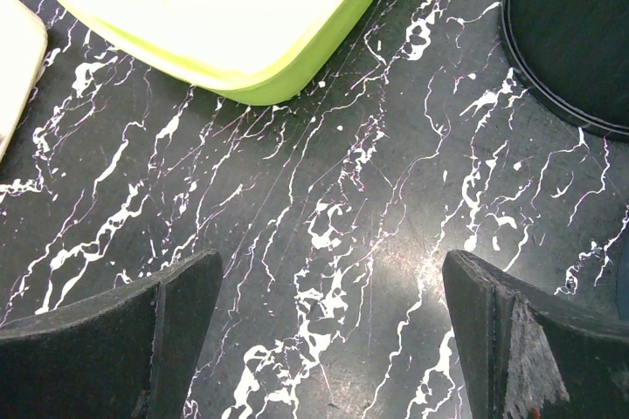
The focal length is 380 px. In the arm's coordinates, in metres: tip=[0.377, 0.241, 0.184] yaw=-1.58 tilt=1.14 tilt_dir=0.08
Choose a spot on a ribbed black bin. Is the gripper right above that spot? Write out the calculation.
Ribbed black bin: at (615, 60)
Spot straight below the gripper: (374, 285)
Offset right in the image ≈ 0.173 m
Offset up in the image ≈ 0.141 m
Image right, in the arm's axes = (cos(yaw), sin(yaw)) = (cos(-1.58), sin(-1.58)) = (-0.009, -1.000)
Image up, in the arm's axes = (-sin(yaw), cos(yaw)) = (1.000, -0.009)
Move = offset right * image right + offset up * image up = 0.173 * (-0.009, -1.000) + 0.141 * (1.000, -0.009) = (0.139, -0.174) m
Goal = tip + move = (0.377, 0.241) + (0.139, -0.174) = (0.516, 0.067) m
Length of the move = sqrt(0.139^2 + (-0.174)^2) = 0.223 m
Lined up (within 0.02 m)? 0.223 >= 0.02, so no
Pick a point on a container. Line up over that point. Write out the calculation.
Container: at (247, 48)
Spot straight below the gripper: (374, 285)
Offset right in the image ≈ -0.073 m
Offset up in the image ≈ 0.154 m
Image right, in the arm's axes = (cos(yaw), sin(yaw)) = (cos(-1.58), sin(-1.58)) = (-0.009, -1.000)
Image up, in the arm's axes = (-sin(yaw), cos(yaw)) = (1.000, -0.009)
Move = offset right * image right + offset up * image up = -0.073 * (-0.009, -1.000) + 0.154 * (1.000, -0.009) = (0.155, 0.072) m
Goal = tip + move = (0.377, 0.241) + (0.155, 0.072) = (0.532, 0.313) m
Length of the move = sqrt(0.155^2 + 0.072^2) = 0.171 m
Lined up before the move (within 0.02 m)? 0.171 >= 0.02, so no
